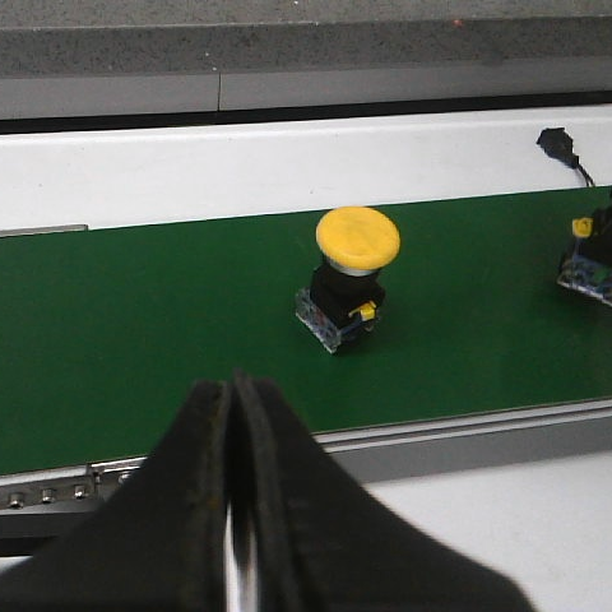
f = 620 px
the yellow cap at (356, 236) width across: 4 centimetres.
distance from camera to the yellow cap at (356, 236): 28 centimetres.
